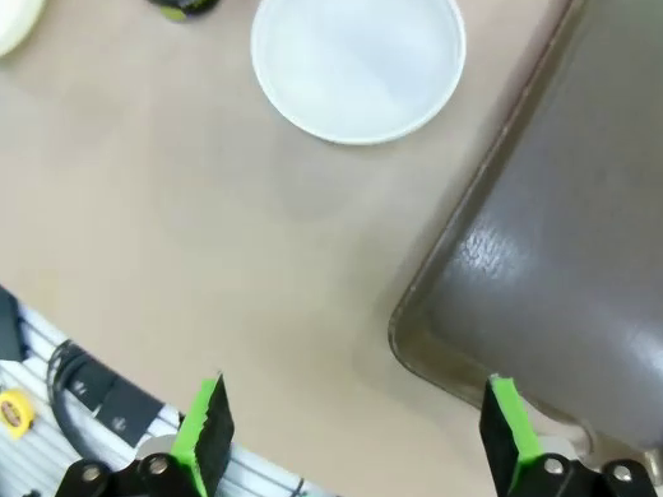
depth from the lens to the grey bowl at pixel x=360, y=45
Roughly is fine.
27 centimetres
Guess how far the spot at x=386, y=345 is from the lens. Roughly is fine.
29 centimetres
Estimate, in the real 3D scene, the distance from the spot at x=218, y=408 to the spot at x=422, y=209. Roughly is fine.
19 centimetres
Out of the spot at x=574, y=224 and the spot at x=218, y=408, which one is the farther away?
the spot at x=574, y=224
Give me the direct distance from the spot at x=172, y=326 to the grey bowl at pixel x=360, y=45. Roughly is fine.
23 centimetres
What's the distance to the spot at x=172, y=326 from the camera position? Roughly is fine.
30 centimetres
